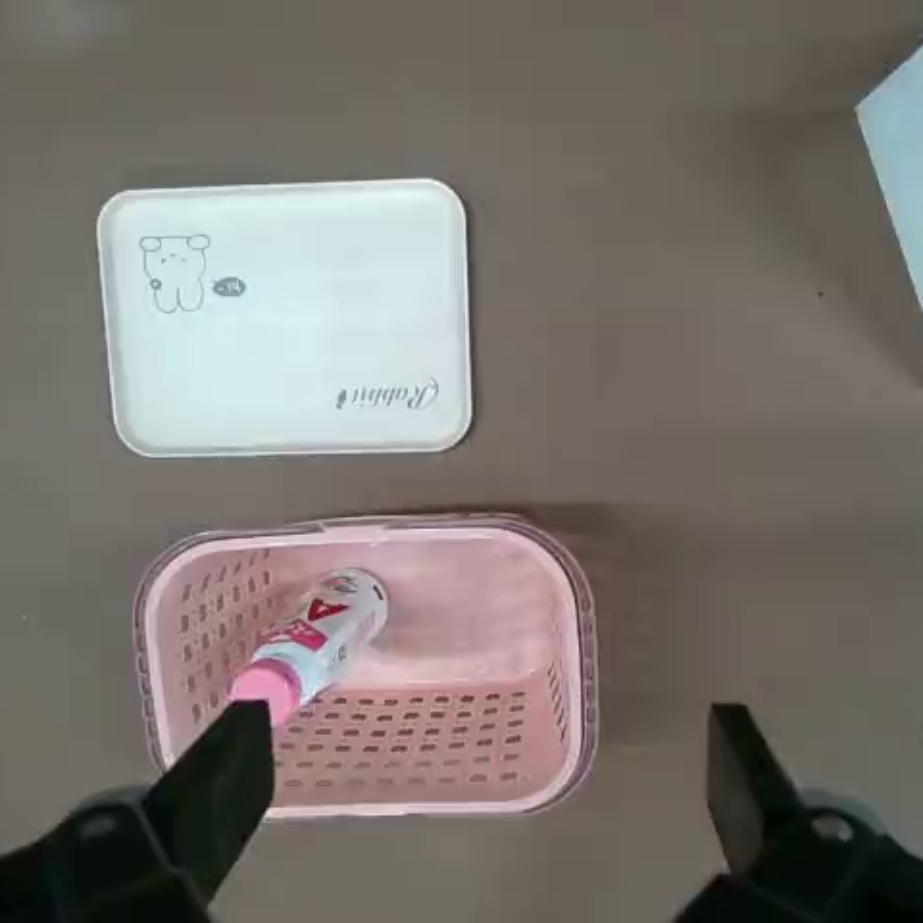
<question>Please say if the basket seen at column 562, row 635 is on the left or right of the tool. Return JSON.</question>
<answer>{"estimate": "right"}</answer>
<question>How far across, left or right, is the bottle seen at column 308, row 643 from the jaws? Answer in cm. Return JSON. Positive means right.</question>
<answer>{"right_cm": -14.7}</answer>
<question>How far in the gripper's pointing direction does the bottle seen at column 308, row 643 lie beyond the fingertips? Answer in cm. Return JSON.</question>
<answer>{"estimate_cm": 32.6}</answer>
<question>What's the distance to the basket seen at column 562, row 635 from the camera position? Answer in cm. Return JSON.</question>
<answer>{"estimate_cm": 50.6}</answer>
